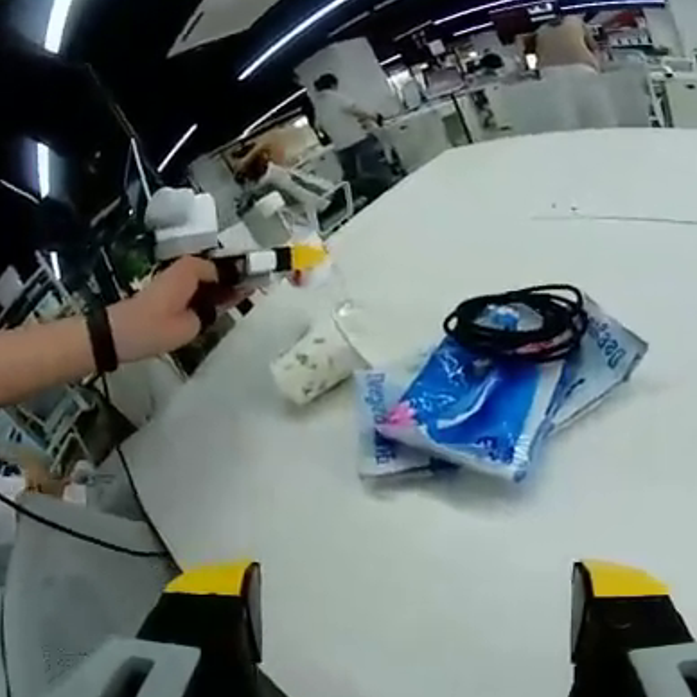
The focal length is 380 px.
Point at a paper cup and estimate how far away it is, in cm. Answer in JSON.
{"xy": [322, 361], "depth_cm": 32.5}
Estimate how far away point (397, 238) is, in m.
0.578
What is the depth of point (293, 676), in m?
0.183
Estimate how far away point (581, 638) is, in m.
0.078
